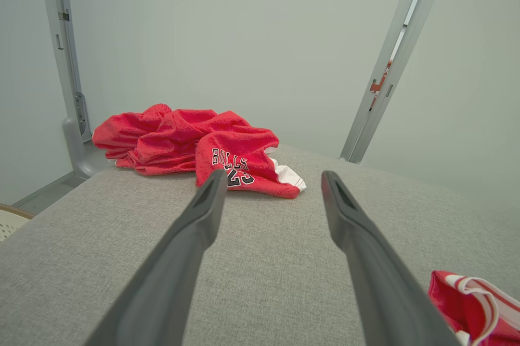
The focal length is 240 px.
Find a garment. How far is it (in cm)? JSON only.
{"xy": [162, 141], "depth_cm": 31.6}
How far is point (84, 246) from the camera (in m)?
0.22
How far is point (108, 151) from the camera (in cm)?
33.9
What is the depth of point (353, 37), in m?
0.64
